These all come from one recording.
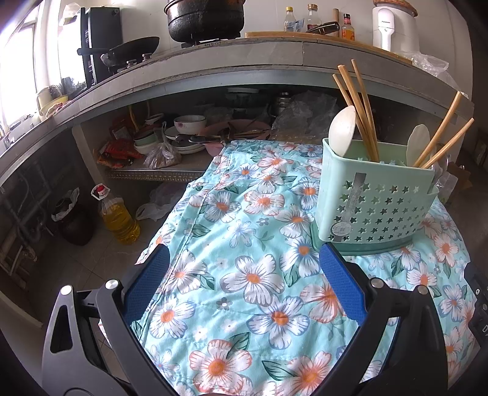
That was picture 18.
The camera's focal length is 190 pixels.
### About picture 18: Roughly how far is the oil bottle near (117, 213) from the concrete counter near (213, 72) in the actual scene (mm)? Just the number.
789

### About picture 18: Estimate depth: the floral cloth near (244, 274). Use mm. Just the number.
223

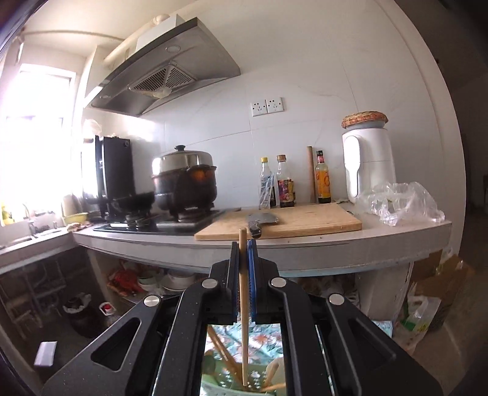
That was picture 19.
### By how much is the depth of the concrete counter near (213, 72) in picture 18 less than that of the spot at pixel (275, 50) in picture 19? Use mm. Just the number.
473

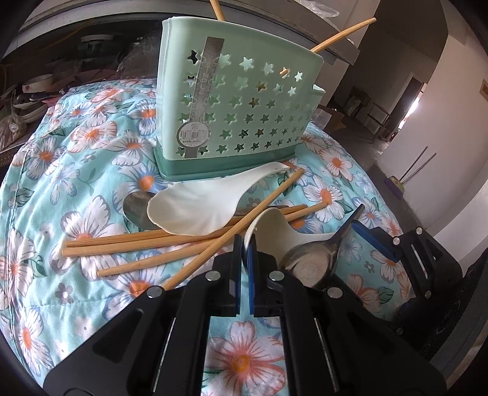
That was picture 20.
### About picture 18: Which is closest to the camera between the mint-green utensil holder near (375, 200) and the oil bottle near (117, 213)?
mint-green utensil holder

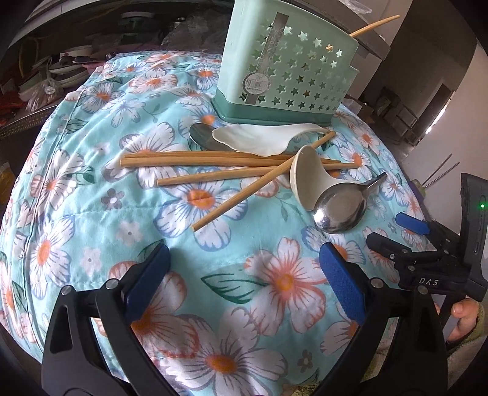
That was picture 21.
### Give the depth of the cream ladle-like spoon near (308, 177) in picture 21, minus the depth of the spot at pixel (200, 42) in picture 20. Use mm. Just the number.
63

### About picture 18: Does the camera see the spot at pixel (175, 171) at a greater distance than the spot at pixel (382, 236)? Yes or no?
yes

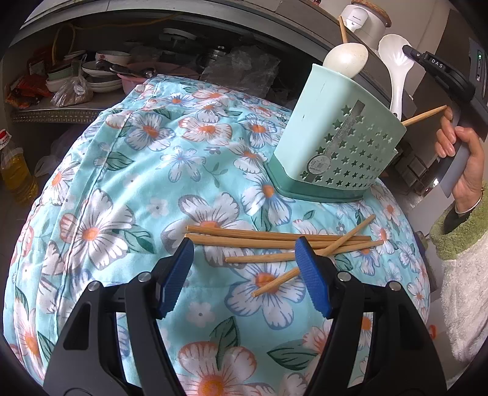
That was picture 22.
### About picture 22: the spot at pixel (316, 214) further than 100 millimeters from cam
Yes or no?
yes

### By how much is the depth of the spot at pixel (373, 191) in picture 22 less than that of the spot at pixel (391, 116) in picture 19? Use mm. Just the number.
390

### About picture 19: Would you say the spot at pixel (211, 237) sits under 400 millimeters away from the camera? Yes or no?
no

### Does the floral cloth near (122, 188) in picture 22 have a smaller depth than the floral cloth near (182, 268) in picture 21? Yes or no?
no

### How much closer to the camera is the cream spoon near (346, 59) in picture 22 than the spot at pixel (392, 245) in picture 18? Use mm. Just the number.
92

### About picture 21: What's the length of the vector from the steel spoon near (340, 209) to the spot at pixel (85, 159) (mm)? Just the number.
237

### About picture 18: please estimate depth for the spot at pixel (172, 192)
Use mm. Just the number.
1047

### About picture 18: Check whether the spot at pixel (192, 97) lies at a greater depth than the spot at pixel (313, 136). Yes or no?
yes

